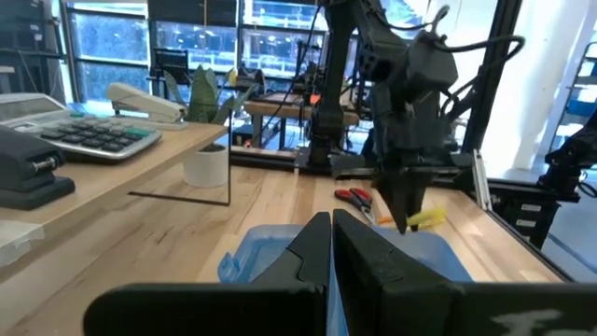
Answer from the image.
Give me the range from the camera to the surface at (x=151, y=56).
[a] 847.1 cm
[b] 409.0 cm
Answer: [b]
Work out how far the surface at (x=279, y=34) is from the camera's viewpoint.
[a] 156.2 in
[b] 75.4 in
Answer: [a]
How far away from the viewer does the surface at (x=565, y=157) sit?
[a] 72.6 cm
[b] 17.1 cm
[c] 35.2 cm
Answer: [a]
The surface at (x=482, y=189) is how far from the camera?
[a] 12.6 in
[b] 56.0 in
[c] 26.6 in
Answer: [c]
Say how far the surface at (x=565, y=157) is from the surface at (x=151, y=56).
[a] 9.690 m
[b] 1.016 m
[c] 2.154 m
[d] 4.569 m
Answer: [d]
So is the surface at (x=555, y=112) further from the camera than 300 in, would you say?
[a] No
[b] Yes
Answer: [a]
